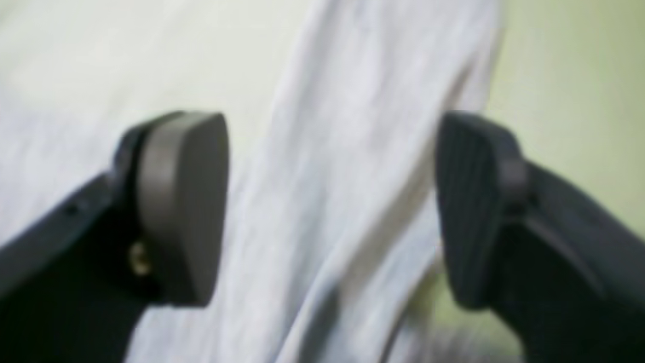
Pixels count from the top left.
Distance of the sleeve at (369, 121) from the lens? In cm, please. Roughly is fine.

That's 24 cm.

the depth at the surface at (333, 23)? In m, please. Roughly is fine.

The camera is 0.27 m from the surface at (333, 23).

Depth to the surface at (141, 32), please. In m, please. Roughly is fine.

0.30 m.

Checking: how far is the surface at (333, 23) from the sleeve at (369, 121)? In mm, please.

Roughly 69 mm in a straight line.

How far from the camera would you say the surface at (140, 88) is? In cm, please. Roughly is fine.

The camera is 28 cm from the surface at (140, 88).

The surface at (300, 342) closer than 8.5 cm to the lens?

No.

